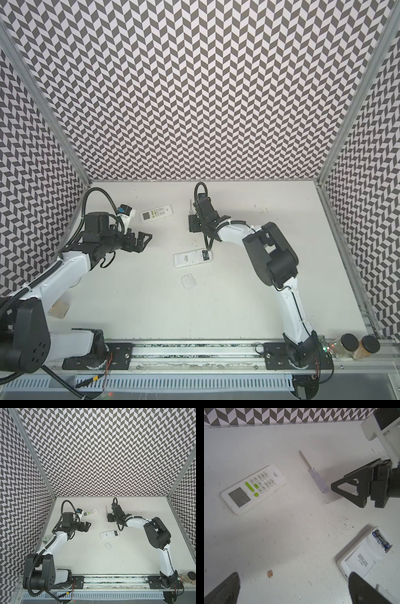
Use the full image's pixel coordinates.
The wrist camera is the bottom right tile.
### Relative to the TCP, is the batteries at column 381, row 540 off to the right?
(1) No
(2) Yes
(2) Yes

### Looking at this photo, what's the depth of the batteries at column 381, row 540?
(1) 26 cm
(2) 15 cm
(1) 26 cm

